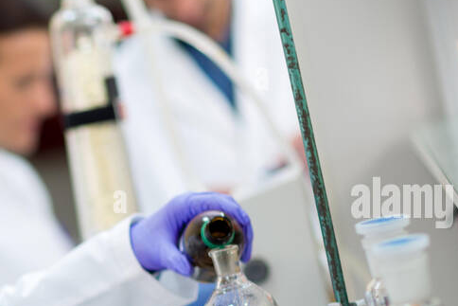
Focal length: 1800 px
<question>what depth is the white flexible tubing at (134, 19) at
[feet] Digits only.</question>
<answer>8.3</answer>
<question>The purple nitrile glove at (174, 222) is how far from the camera? [feet] Digits only.</question>
<answer>6.1</answer>
